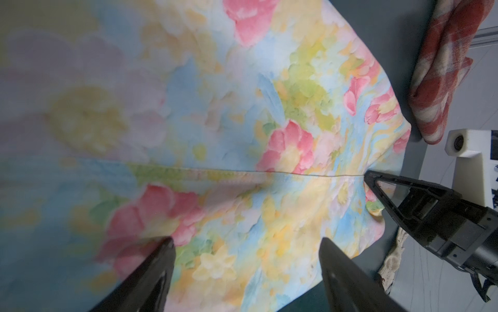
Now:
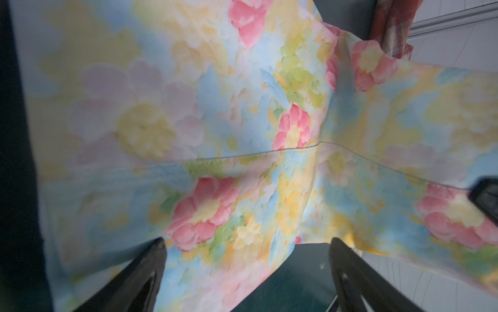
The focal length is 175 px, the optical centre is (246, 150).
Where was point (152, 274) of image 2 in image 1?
on the gripper
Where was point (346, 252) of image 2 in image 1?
on the gripper
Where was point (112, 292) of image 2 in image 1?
on the gripper
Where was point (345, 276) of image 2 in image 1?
on the gripper
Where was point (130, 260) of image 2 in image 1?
moved
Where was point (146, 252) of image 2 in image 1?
on the gripper
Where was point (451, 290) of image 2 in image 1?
out of view
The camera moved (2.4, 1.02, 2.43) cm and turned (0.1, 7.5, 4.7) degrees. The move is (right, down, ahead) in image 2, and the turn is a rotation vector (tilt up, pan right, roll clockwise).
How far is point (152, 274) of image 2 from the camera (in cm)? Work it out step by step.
Match in image 1: it moves with the camera, so can't triangulate
Depth by eye ≈ 8.2 cm
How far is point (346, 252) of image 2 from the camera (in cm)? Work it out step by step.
Match in image 1: it moves with the camera, so can't triangulate
Depth by eye ≈ 8.0 cm
